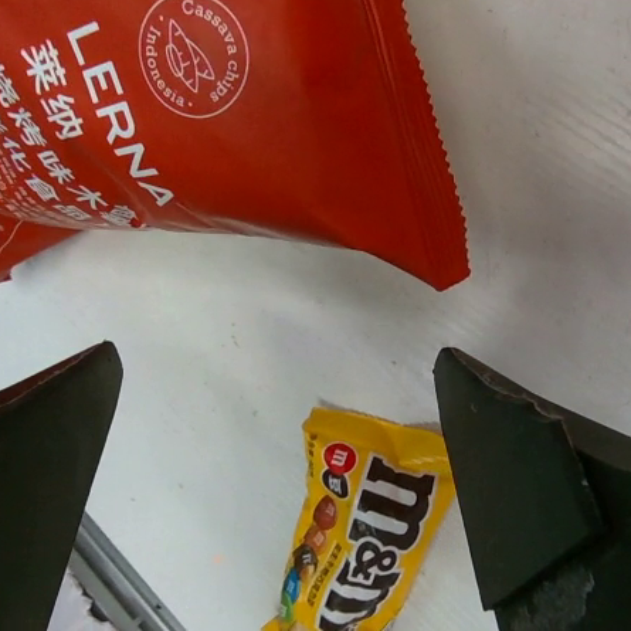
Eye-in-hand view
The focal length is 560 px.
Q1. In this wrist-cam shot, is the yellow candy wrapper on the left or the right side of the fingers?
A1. Right.

